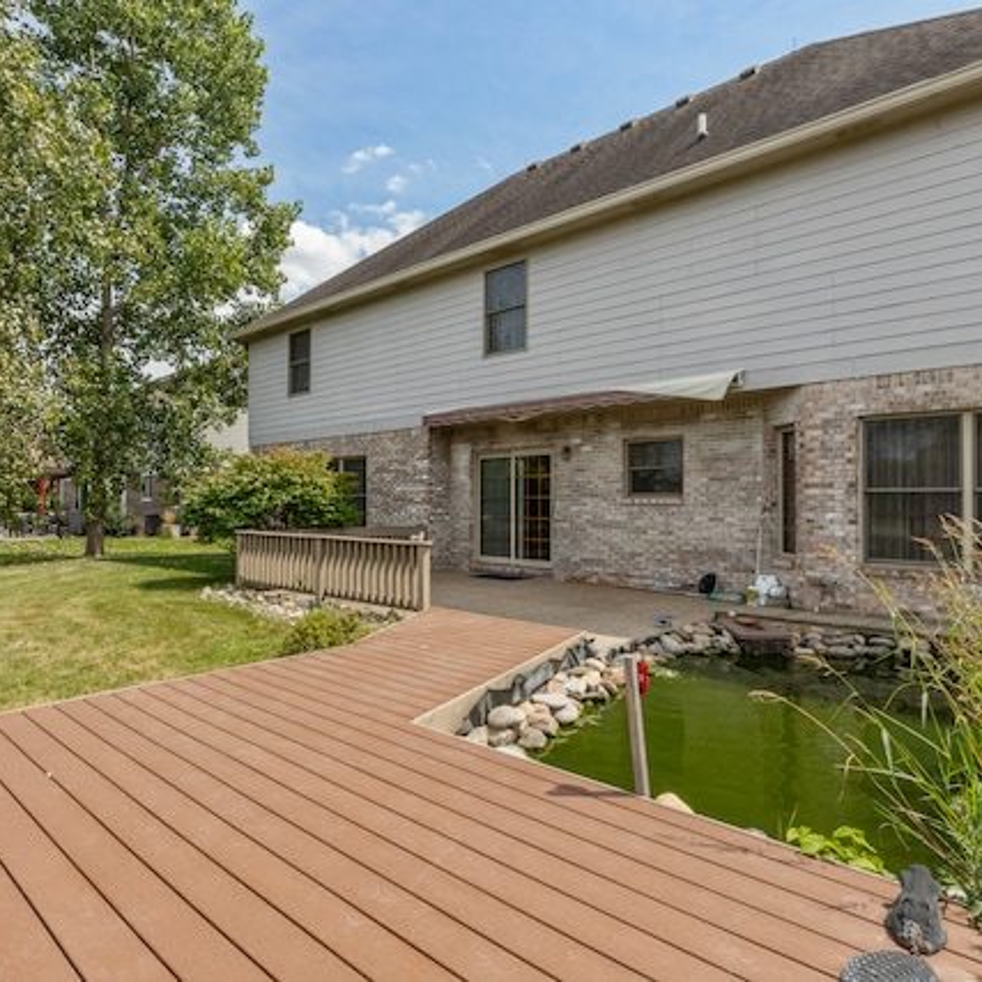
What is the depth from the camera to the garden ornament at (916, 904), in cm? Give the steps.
Edge pixels: (911, 864), (922, 954)
Real span across the line of sight ≈ 27.3 cm
Span in pixels = √((922 − 911)² + (954 − 864)²) = 91 px
Focal length ≈ 680 px
Depth = focal length × real span ÷ span in pixels = 680 × 27.3 ÷ 91 = 204.0 cm
